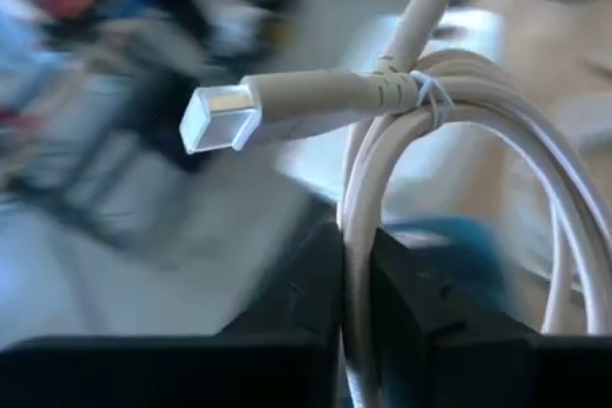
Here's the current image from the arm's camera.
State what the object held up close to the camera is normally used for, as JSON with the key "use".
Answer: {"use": "connecting electronic devices to carry data or power"}
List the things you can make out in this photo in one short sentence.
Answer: I can see a coiled pale cable with a plug, a small tie around it, dark gripper jaws, and a blurry background with a teal object.
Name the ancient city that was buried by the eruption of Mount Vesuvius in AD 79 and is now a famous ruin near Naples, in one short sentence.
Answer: The city was Pompeii.
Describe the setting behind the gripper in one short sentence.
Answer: It looks like a cluttered indoor space, but it is too blurred to tell exactly what kind of room it is.
